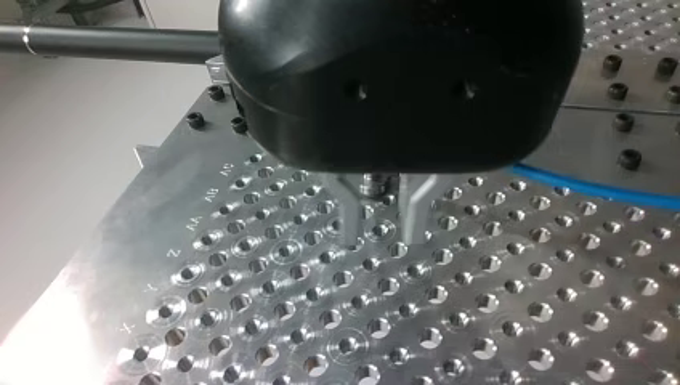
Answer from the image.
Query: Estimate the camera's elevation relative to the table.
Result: 176 mm.
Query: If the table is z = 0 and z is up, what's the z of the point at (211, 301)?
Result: 0 mm.
